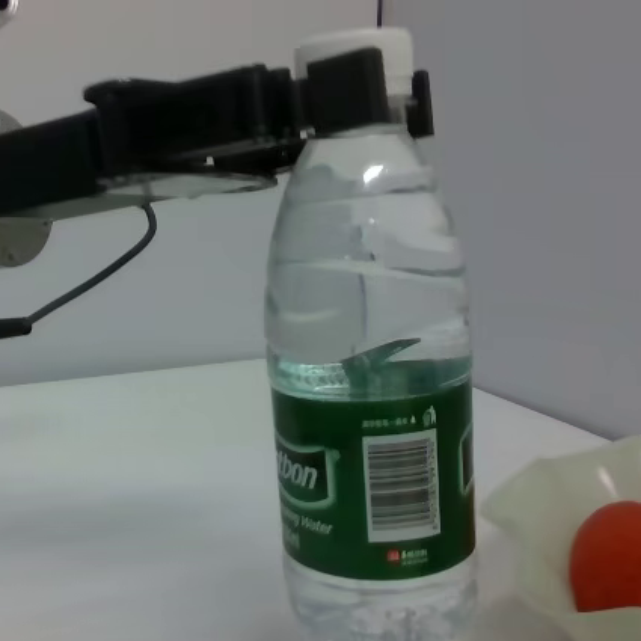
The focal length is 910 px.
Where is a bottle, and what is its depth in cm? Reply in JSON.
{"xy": [370, 353], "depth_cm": 24.2}
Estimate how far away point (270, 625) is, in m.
0.38
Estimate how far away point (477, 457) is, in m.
0.58
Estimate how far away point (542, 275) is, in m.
0.65
